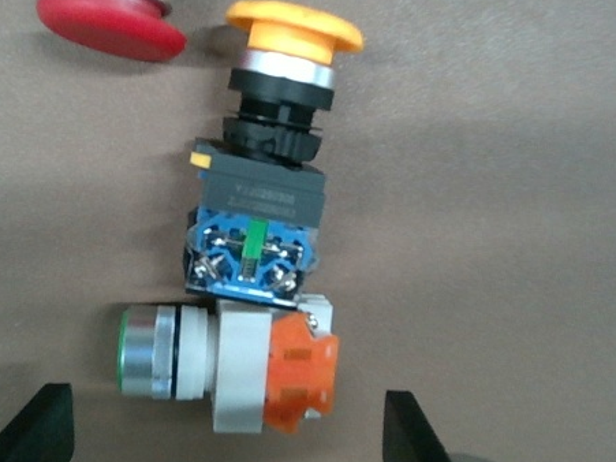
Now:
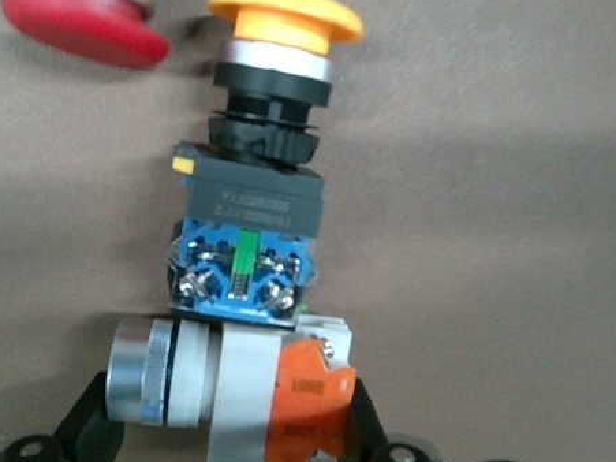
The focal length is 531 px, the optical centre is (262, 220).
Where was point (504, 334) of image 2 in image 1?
[494, 296]
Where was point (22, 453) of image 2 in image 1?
on the gripper
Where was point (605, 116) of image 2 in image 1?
[582, 94]
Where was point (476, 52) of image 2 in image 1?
[462, 39]
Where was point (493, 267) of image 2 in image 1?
[483, 235]
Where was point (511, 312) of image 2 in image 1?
[500, 276]
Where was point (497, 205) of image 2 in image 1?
[485, 179]
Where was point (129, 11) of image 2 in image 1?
[149, 10]
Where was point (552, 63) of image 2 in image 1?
[532, 47]
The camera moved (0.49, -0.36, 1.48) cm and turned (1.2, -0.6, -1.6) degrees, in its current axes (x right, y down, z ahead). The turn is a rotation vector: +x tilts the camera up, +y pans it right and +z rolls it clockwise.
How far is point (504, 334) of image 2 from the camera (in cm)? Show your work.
In image 1: (494, 296)
Lens distortion: small
Corrected for the turn = (494, 296) rotated by (-1.2, 0.6, 1.6) degrees = (499, 314)
Disparity in y = 314 - 334 = -20 px
Pixels from centre = 314 - 220 = 94 px
Depth = (focal length × move down - pixels from centre × move ahead) / disparity = (531 × (-0.36) - 94 × 1.48) / (-20) = (-191.16 - 139.12) / (-20) = -330.28 / (-20) = 16.5 cm
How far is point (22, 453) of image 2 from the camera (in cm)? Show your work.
In image 1: it moves with the camera, so can't triangulate
Estimated depth ≈ 11.0 cm
